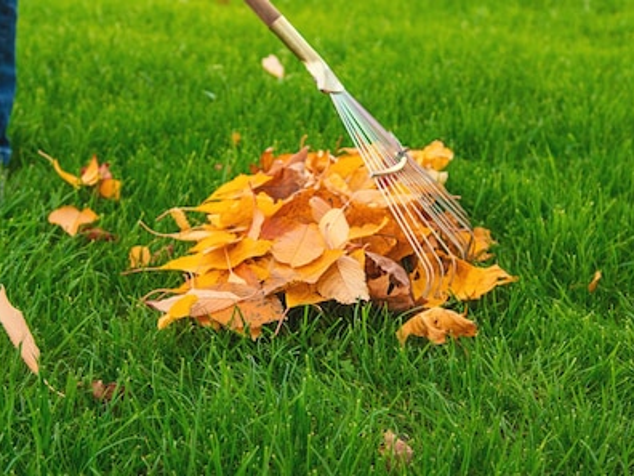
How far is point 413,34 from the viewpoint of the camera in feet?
14.0

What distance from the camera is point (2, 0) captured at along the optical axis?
2.51 m

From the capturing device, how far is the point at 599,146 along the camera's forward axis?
289cm

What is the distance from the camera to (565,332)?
6.06 feet

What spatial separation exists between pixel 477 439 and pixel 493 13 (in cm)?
369

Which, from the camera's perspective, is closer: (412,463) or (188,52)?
(412,463)

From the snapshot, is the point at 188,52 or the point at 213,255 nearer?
the point at 213,255

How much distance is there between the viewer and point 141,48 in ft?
12.5

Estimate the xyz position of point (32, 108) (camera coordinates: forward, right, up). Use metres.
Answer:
(3.06, -0.89, 0.41)

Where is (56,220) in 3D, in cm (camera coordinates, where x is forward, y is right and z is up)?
(224, -60, 4)

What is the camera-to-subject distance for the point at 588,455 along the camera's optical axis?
151 cm

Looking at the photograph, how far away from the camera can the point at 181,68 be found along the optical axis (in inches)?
140

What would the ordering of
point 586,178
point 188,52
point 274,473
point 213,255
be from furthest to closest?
point 188,52
point 586,178
point 213,255
point 274,473

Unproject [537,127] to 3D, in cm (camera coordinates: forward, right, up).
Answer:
(301, 67, 34)

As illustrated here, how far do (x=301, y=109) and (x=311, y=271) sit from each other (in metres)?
1.40

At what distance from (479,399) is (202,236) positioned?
0.67 meters

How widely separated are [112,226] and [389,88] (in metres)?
1.38

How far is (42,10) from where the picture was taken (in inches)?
177

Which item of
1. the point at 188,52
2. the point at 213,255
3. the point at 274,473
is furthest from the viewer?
the point at 188,52

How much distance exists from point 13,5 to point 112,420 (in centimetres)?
143

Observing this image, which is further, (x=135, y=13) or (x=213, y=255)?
(x=135, y=13)

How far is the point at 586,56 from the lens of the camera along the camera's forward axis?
3.94 metres

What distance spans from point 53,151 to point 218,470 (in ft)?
5.22
